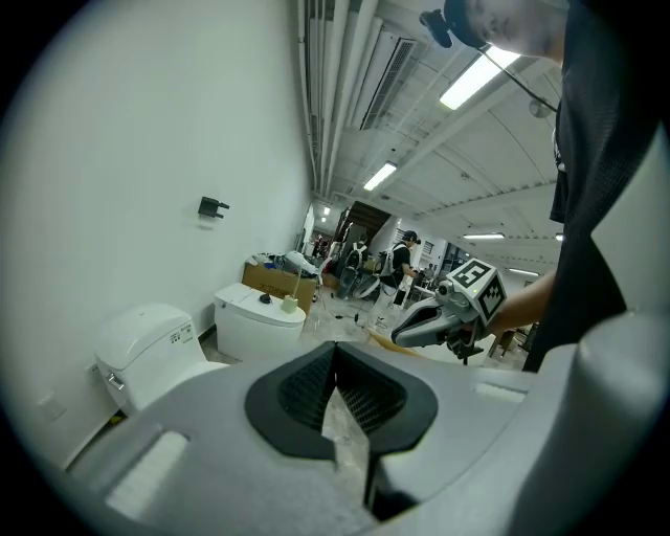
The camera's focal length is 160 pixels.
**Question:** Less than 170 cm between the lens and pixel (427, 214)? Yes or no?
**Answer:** No

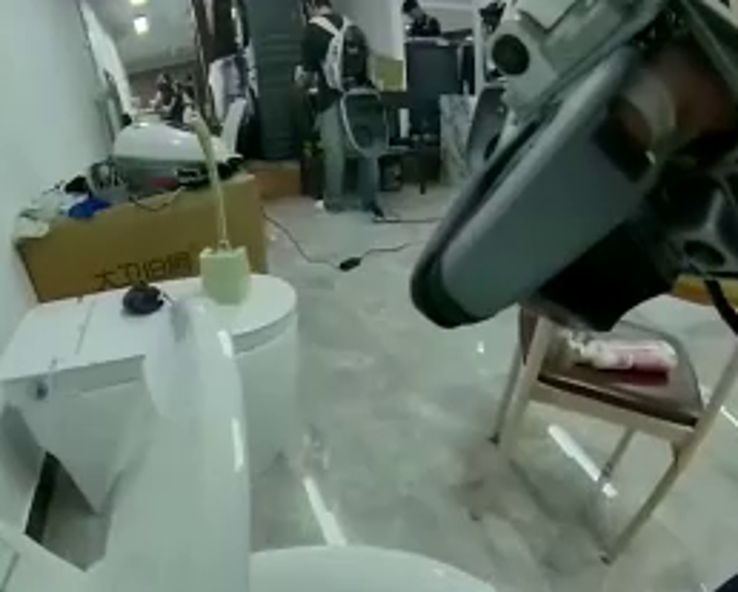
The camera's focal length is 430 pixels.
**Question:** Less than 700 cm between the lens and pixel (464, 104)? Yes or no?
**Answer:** Yes

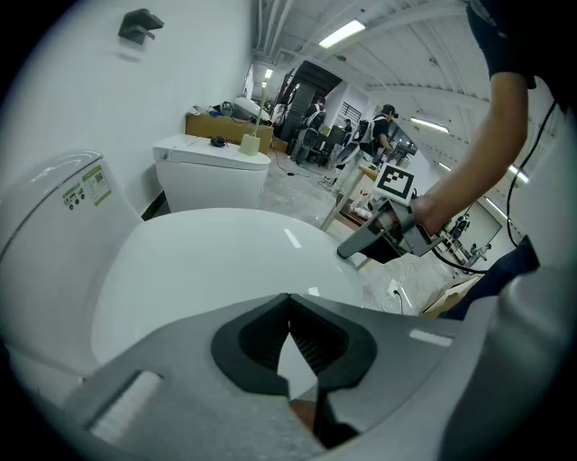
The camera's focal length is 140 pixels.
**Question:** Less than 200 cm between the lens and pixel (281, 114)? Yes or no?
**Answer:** No

